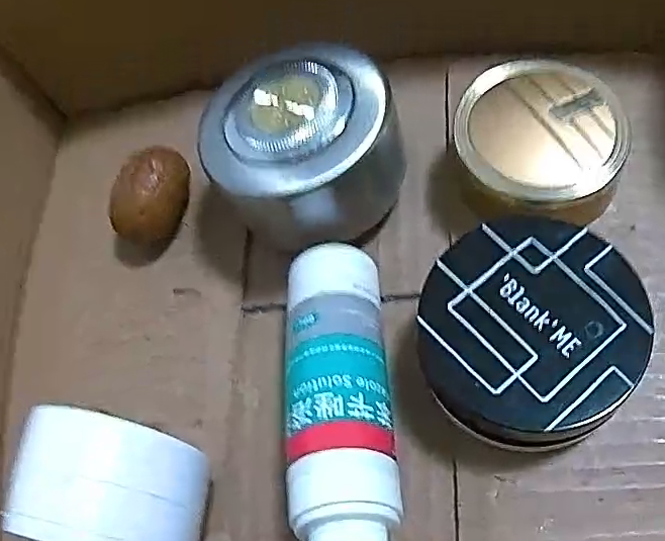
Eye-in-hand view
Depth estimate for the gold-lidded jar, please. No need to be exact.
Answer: 21cm
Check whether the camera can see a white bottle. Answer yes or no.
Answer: Yes
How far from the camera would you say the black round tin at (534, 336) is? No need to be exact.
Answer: 18cm
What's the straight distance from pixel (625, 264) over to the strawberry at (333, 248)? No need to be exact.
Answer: No strawberry visible
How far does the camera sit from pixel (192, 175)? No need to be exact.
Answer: 27cm
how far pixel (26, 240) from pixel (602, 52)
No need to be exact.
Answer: 27cm
